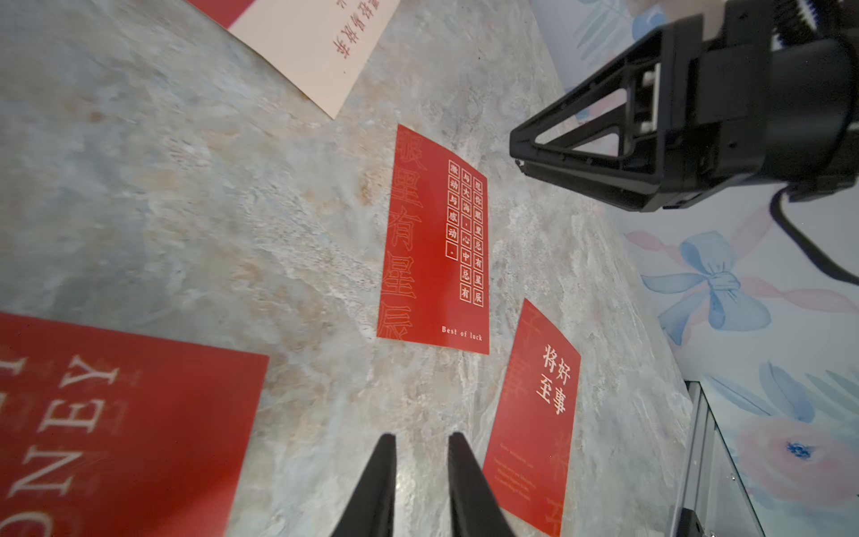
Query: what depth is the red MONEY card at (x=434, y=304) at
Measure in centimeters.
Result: 19.7 centimeters.
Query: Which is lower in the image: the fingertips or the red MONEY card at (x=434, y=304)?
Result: The fingertips.
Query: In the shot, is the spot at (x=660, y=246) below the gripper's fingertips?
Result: No.
